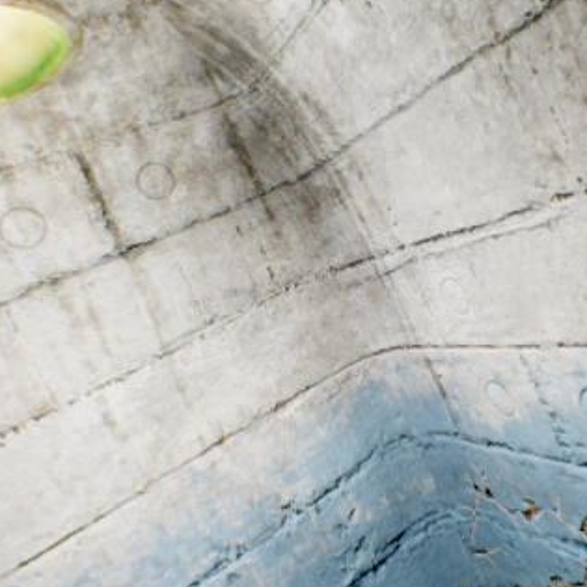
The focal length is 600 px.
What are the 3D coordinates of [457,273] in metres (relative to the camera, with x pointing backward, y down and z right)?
(-1.56, -0.06, 0.45)

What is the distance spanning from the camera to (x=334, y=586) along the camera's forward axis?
2.08m

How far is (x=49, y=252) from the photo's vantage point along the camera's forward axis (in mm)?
1861

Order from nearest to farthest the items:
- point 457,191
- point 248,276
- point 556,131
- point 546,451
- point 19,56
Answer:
point 556,131
point 19,56
point 457,191
point 546,451
point 248,276

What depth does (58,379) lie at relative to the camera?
1.88 metres

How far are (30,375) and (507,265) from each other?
4.44 feet

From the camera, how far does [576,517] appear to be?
157 centimetres

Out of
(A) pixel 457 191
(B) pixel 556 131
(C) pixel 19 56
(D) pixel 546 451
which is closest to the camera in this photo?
(B) pixel 556 131

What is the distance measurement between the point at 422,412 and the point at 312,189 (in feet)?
2.87

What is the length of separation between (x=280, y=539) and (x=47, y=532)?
674 millimetres

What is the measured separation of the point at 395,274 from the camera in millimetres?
1853

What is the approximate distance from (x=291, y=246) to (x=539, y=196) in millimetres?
1070

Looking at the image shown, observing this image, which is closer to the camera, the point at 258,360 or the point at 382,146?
the point at 382,146

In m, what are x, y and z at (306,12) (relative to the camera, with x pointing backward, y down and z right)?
(-1.45, -0.70, 0.04)

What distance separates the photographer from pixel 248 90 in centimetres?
190

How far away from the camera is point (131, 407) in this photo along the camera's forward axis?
1.93 m

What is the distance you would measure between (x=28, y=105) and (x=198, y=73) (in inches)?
18.6

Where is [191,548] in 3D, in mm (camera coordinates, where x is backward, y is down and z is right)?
(-1951, 766, -287)

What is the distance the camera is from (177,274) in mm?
1992

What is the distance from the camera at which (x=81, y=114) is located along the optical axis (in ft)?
5.95

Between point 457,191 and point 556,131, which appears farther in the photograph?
point 457,191

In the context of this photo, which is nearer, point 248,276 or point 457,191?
point 457,191

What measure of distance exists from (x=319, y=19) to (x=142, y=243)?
89cm
